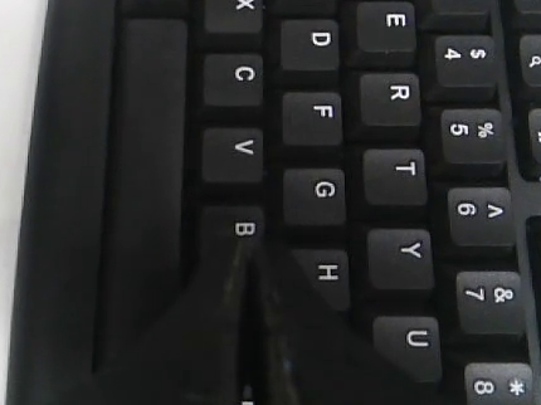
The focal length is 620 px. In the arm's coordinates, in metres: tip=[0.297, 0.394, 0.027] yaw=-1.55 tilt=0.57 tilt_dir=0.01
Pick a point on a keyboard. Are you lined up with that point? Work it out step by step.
Keyboard: at (347, 64)
Going straight down, the gripper lands at: (245, 312)
Error right in the image ≈ 0.024 m
Error up in the image ≈ 0.061 m
Image right, in the arm's axes = (cos(yaw), sin(yaw)) = (cos(-1.55), sin(-1.55)) = (0.021, -1.000)
Image up, in the arm's axes = (-sin(yaw), cos(yaw)) = (1.000, 0.021)
Move = error right × image right + error up × image up = 0.024 × (0.021, -1.000) + 0.061 × (1.000, 0.021) = (0.062, -0.023) m
New position = tip + move = (0.297, 0.394) + (0.062, -0.023) = (0.359, 0.371) m
Distance to move = √(0.062² + (-0.023)²) = 0.066 m
Lined up (within 0.02 m)? 0.066 ≥ 0.02, so no
